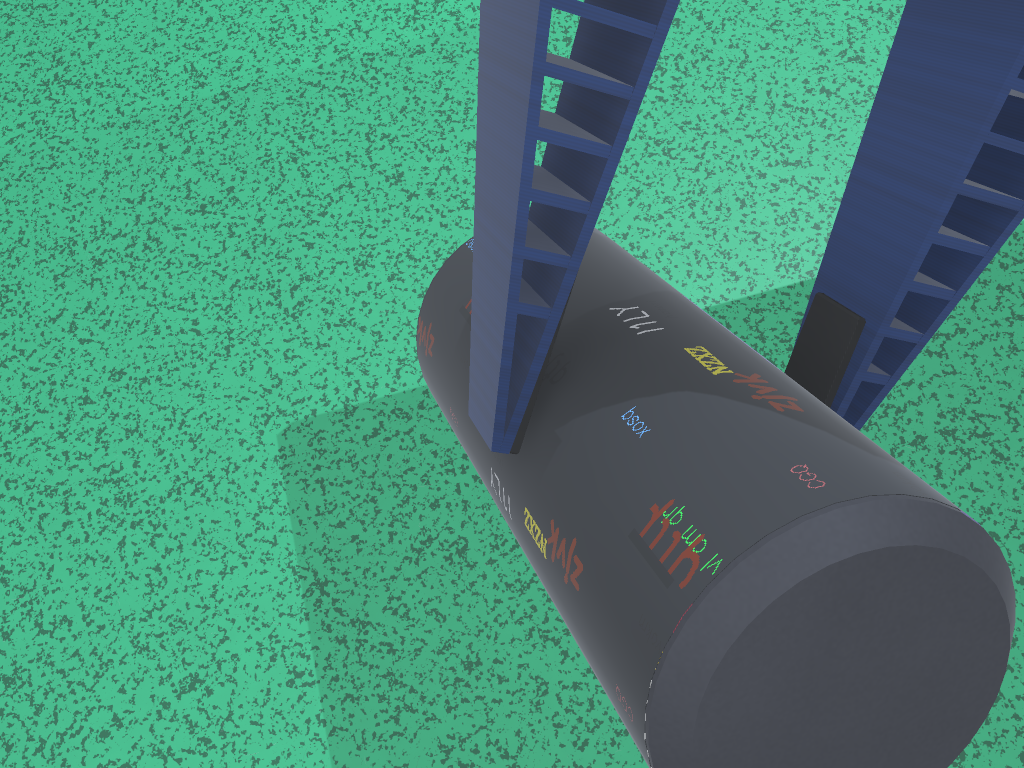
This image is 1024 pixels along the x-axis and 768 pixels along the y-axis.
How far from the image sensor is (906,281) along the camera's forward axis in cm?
18.8

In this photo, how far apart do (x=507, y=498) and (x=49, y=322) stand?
144.1cm

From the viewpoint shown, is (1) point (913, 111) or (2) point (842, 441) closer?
(2) point (842, 441)

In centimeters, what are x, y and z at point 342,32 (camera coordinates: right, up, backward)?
(-24.8, 51.4, -166.4)

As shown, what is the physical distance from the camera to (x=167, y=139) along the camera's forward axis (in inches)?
63.40

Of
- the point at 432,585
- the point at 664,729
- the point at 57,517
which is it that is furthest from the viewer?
the point at 57,517

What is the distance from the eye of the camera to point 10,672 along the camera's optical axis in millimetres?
1285

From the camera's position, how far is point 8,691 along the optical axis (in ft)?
4.183

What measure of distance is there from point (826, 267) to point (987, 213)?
0.028 meters

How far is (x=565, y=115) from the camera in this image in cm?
17.9

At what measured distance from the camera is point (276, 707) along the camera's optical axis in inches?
48.53

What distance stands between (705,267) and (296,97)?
0.639 metres

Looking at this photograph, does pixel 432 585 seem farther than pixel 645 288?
Yes

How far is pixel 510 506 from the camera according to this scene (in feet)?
0.619

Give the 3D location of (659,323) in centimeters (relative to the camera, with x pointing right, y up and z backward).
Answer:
(2.4, 1.0, -18.6)

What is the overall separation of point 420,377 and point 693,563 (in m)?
1.264

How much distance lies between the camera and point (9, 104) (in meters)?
1.675

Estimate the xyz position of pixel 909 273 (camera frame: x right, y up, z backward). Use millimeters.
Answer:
(65, 18, -187)

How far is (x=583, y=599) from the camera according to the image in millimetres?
157

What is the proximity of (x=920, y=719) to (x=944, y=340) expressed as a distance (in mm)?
1276

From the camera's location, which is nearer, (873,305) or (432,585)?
(873,305)

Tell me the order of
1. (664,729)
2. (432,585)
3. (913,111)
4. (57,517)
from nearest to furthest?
(664,729) < (913,111) < (432,585) < (57,517)

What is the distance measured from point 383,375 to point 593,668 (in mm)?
1253
